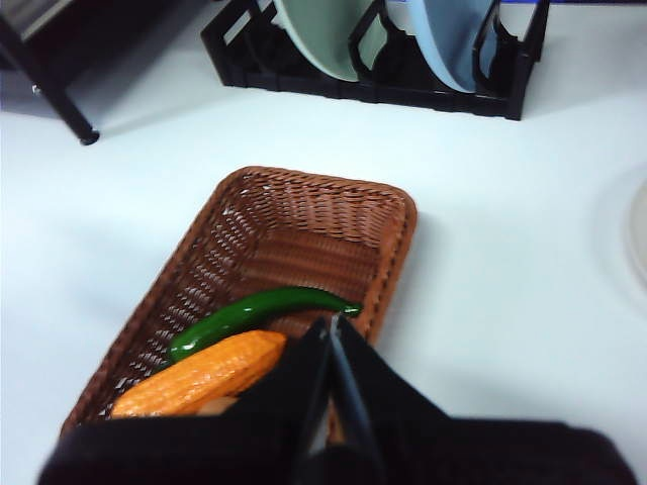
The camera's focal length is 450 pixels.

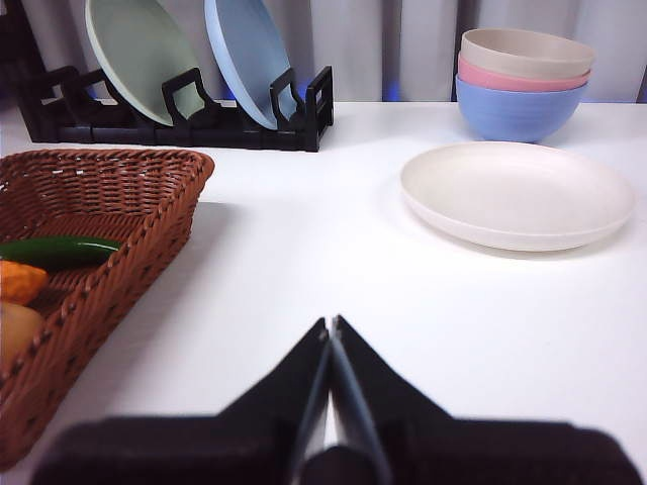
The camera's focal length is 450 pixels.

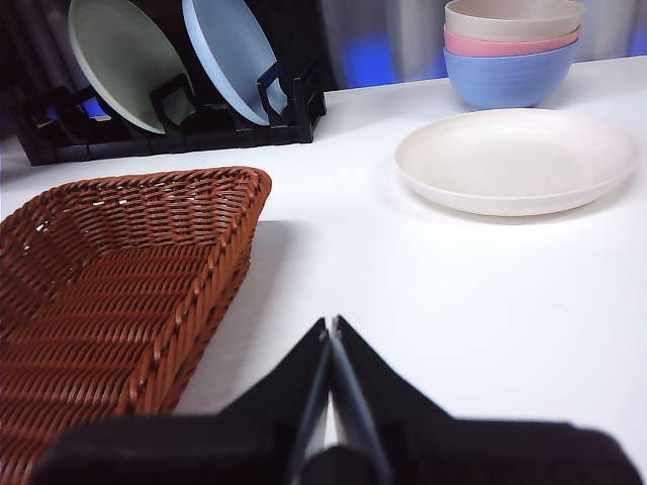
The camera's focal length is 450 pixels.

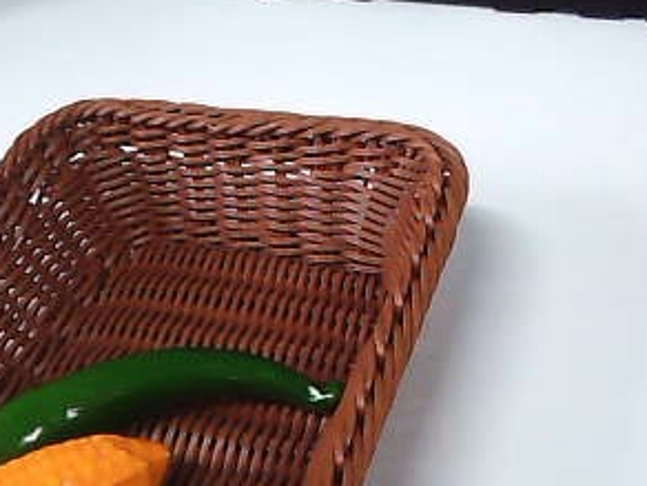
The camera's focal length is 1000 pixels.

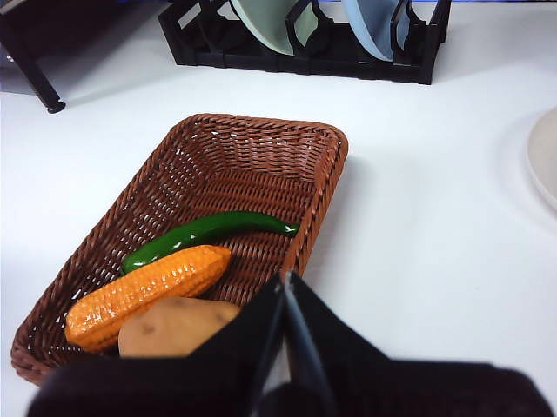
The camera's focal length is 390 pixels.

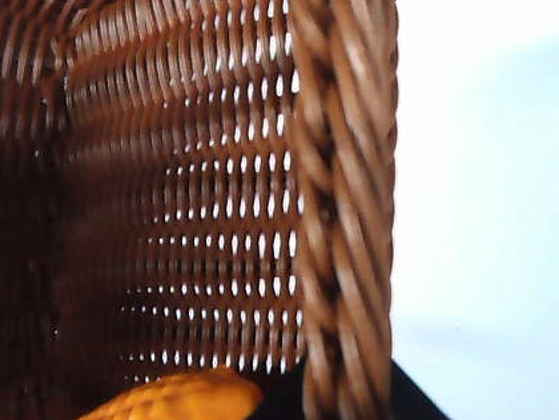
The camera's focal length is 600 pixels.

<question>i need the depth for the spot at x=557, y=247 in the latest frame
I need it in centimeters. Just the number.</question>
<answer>29.2</answer>
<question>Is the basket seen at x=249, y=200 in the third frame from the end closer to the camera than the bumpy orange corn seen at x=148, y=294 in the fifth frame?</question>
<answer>no</answer>
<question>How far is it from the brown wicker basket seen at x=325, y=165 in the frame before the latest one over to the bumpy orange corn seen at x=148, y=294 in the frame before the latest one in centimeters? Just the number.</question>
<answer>19.4</answer>
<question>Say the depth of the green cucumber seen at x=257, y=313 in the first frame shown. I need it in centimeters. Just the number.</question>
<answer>37.6</answer>
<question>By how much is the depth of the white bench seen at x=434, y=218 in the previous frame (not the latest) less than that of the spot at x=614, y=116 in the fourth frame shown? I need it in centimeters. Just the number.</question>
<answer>10.7</answer>
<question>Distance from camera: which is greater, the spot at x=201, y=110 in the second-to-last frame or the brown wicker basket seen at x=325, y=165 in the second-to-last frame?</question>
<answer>spot at x=201, y=110 in the second-to-last frame</answer>
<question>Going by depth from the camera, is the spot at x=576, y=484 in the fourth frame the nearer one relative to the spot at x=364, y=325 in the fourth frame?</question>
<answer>yes</answer>
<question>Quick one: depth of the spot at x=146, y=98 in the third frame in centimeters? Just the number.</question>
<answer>60.5</answer>
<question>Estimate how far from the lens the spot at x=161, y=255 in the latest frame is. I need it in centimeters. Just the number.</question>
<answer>20.5</answer>
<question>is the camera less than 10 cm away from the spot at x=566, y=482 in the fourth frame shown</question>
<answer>no</answer>
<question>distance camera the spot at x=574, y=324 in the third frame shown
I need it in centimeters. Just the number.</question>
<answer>26.3</answer>
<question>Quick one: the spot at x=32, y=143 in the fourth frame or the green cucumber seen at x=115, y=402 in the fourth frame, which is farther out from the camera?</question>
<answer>spot at x=32, y=143 in the fourth frame</answer>
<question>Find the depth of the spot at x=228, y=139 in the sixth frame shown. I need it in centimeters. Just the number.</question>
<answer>19.0</answer>
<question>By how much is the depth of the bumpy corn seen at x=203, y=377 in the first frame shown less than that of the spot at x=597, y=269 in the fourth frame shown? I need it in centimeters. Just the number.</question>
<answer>8.2</answer>
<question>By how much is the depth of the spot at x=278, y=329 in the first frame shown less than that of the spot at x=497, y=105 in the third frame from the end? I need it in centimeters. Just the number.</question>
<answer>11.3</answer>
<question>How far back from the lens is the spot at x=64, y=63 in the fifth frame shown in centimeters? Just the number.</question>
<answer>73.8</answer>
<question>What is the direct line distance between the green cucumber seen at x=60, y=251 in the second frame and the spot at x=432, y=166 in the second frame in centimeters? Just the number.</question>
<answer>34.5</answer>
